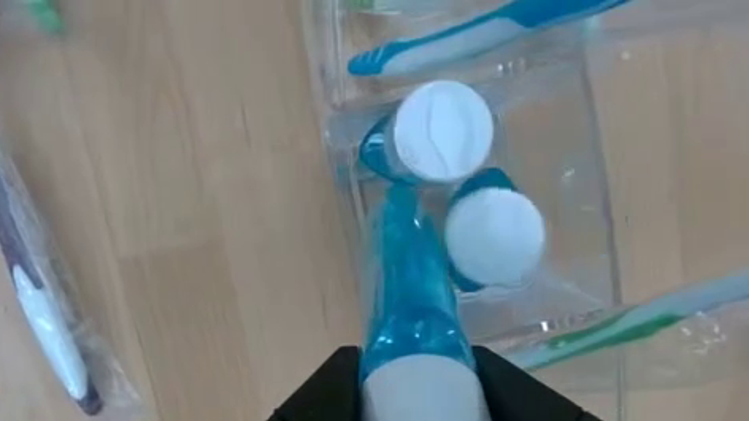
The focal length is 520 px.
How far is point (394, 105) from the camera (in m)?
0.205
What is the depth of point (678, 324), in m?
0.219
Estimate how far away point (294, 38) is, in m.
0.202
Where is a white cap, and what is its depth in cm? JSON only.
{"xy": [443, 126], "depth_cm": 11.5}
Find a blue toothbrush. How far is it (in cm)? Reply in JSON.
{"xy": [408, 56], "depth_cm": 20.0}
